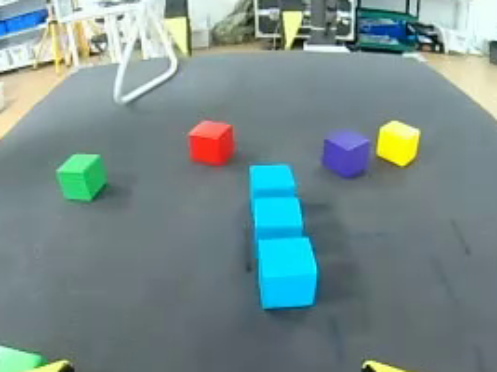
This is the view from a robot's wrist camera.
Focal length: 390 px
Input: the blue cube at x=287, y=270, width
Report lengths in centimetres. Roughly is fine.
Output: The blue cube at x=287, y=270: about 3 centimetres.
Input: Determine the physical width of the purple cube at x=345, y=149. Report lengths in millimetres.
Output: My estimate is 42 millimetres.
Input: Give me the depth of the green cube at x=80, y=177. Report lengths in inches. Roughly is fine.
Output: The green cube at x=80, y=177 sits about 12 inches away.
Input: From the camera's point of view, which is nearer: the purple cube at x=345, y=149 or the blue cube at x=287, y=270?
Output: The blue cube is the nearer one.
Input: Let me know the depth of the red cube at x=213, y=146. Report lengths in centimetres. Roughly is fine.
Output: 35 centimetres from the camera.
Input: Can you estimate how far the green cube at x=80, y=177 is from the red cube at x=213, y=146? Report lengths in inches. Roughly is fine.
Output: I get 5 inches.
